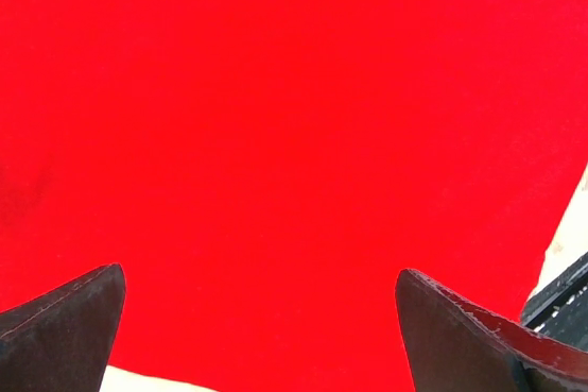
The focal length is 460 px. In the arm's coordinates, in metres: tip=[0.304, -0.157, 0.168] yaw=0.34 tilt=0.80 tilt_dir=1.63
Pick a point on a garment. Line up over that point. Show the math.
Garment: at (271, 123)
Going straight down, the gripper lands at: (201, 219)
Offset right in the image ≈ 0.046 m
Offset up in the image ≈ 0.063 m
Image right, in the arm's axes = (cos(yaw), sin(yaw)) = (cos(0.34), sin(0.34)) = (0.943, 0.333)
Image up, in the arm's axes = (-sin(yaw), cos(yaw)) = (-0.333, 0.943)
Move = offset right × image right + offset up × image up = 0.046 × (0.943, 0.333) + 0.063 × (-0.333, 0.943) = (0.022, 0.075) m
Goal = tip + move = (0.304, -0.157) + (0.022, 0.075) = (0.326, -0.082) m
Distance to move = √(0.022² + 0.075²) = 0.078 m
Lined up to begin with (within 0.02 m)? 0.078 ≥ 0.02, so no
